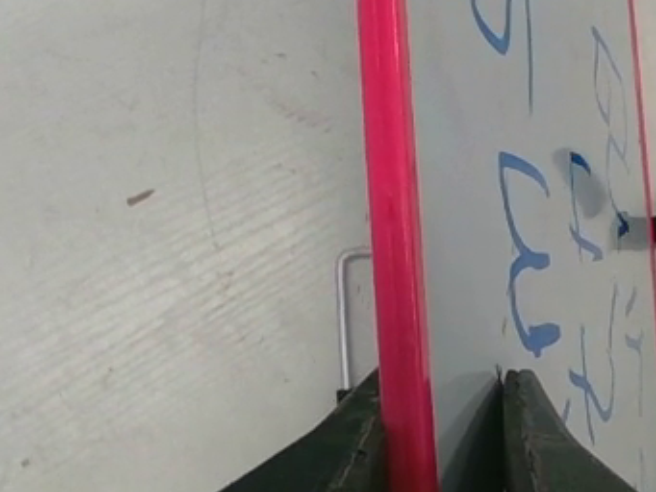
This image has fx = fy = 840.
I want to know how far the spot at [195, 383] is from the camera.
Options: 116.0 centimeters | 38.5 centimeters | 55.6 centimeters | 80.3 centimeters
38.5 centimeters
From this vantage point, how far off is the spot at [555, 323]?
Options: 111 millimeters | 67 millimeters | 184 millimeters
184 millimeters
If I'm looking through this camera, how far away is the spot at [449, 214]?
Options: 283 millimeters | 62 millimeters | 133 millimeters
133 millimeters
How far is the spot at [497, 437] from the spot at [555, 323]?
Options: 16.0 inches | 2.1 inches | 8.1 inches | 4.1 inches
2.1 inches
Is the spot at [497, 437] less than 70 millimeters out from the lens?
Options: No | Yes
No
